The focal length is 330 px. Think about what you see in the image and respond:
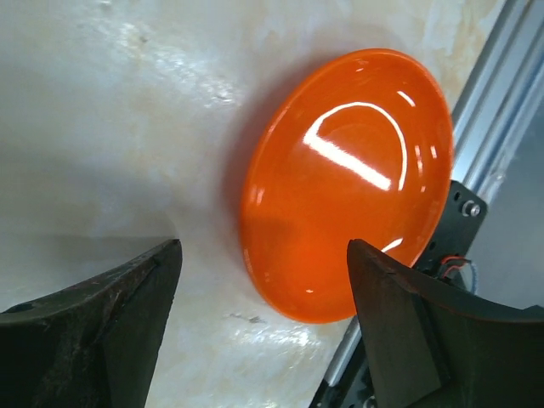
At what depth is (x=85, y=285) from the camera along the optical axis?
101 millimetres

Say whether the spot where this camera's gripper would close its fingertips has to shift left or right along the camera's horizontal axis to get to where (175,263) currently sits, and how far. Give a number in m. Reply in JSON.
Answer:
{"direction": "left", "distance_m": 0.036}

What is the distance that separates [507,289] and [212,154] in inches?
14.63

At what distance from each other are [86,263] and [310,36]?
0.457ft

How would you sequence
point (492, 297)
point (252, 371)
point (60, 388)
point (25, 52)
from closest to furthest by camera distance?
point (60, 388), point (25, 52), point (252, 371), point (492, 297)

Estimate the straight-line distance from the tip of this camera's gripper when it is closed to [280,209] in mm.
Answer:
29

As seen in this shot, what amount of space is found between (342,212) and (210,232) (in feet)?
0.261

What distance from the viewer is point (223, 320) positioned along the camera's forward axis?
0.582 feet

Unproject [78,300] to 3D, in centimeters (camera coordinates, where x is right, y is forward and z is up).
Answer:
(-4.8, 8.2, -2.3)

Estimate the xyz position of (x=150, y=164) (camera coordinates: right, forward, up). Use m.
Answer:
(-0.049, 0.134, 0.017)

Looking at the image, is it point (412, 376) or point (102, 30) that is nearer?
point (412, 376)

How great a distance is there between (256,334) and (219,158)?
106mm

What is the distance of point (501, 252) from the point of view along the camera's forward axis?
321mm

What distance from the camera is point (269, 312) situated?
19.3 cm

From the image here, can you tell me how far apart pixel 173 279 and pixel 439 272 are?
209 millimetres

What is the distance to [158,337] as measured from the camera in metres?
0.116

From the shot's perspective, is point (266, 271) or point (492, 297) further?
point (492, 297)

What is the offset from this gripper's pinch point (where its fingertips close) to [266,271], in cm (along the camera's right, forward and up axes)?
(0.1, 2.0, -1.3)

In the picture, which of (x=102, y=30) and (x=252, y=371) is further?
(x=252, y=371)

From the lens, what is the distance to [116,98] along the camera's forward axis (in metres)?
0.121

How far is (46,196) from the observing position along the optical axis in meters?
0.119

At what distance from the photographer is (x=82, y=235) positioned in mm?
129

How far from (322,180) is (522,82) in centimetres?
20.2

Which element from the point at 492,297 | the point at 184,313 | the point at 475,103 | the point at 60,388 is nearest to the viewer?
the point at 60,388

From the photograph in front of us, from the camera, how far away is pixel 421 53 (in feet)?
0.635

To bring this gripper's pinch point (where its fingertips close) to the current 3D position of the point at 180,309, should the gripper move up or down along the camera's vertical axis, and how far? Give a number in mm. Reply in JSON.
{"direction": "down", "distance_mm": 30}

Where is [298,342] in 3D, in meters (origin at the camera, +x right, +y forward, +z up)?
(0.017, 0.214, -0.088)
